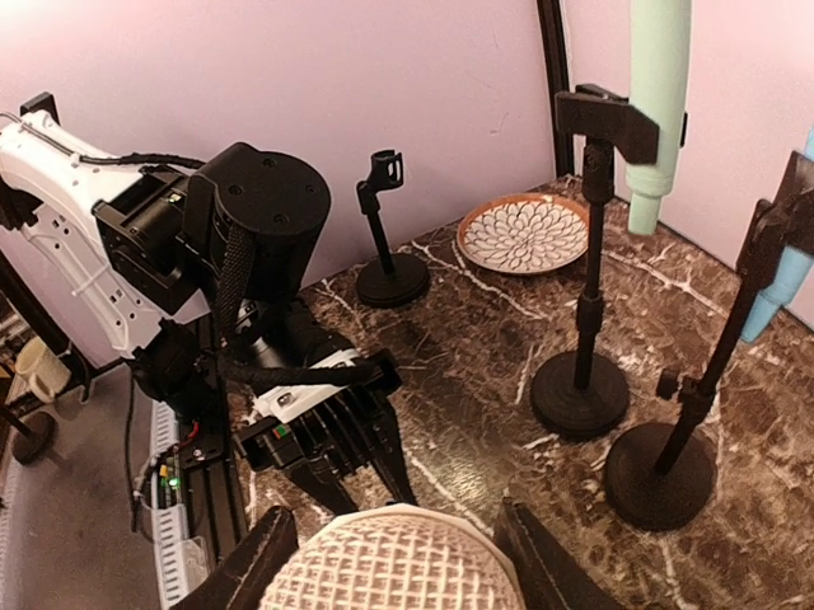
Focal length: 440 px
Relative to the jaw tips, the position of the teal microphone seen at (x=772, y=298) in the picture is higher.
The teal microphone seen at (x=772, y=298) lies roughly 234 millimeters from the fingertips.
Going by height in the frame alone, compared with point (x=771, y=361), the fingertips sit lower.
